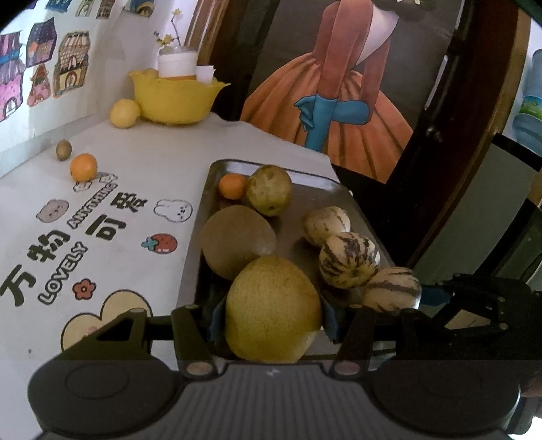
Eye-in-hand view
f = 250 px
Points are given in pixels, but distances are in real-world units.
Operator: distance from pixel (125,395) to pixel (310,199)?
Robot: 32.8 centimeters
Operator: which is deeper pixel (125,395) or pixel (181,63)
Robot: pixel (181,63)
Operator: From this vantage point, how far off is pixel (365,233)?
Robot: 29.6 centimeters
